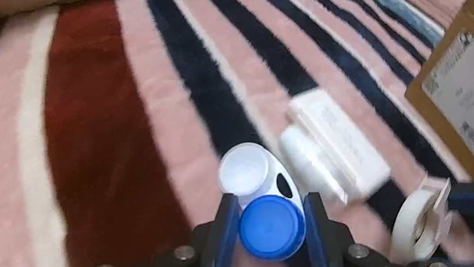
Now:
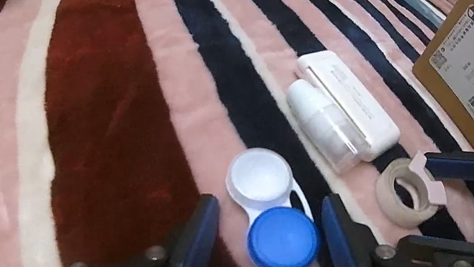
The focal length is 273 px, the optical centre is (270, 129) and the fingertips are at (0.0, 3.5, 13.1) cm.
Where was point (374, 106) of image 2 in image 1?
[365, 148]
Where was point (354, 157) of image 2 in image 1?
[345, 204]
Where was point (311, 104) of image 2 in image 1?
[302, 154]
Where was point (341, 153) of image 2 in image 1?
[332, 200]
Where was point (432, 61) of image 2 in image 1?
[425, 87]
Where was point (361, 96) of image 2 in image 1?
[352, 138]
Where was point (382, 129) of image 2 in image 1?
[373, 172]
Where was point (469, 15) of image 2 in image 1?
[461, 40]
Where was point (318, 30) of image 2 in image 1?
[308, 64]
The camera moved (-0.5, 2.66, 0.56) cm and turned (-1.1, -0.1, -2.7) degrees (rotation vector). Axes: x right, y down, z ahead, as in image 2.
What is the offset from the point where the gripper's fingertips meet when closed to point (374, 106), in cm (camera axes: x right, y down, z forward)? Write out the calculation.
In image 1: (365, 148)
Lens distortion: small
Corrected for the turn = (365, 148) rotated by (1.1, 0.1, 2.7) degrees = (365, 147)
Parallax in y = 147 - 106 = 41 px
Pixels from centre = 147 - 129 = 18 px
Depth = (focal length * move down - pixels from centre * move ahead) / parallax = (273 * 2.66 - 18 * 0.56) / 41 = (726.18 - 10.08) / 41 = 716.1 / 41 = 17.5 cm
Right of the camera: about 7.0 cm
Down from the camera: about -1.6 cm
Offset = (right, down, depth) - fingertips = (7.0, -1.6, 17.5) - (0.0, 3.5, 13.1) = (7.0, -5.1, 4.4) cm
Between the fingers? no
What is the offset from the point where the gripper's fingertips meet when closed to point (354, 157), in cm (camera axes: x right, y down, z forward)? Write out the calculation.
In image 1: (345, 204)
Lens distortion: small
Corrected for the turn = (345, 204) rotated by (1.1, 0.1, 2.7) degrees = (342, 202)
Parallax in y = 202 - 157 = 45 px
Pixels from centre = 202 - 129 = 73 px
Depth = (focal length * move down - pixels from centre * move ahead) / parallax = (273 * 2.66 - 73 * 0.56) / 45 = (726.18 - 40.88) / 45 = 685.3 / 45 = 15.2 cm
Right of the camera = (x - centre x) * depth / focal length = (354 - 270) * 15.2 / 273 = 4.7 cm
Down from the camera = (y - centre y) * depth / focal length = (157 - 129) * 15.2 / 273 = 1.6 cm
Offset = (right, down, depth) - fingertips = (4.7, 1.6, 15.2) - (0.0, 3.5, 13.1) = (4.7, -1.9, 2.1) cm
Between the fingers? no
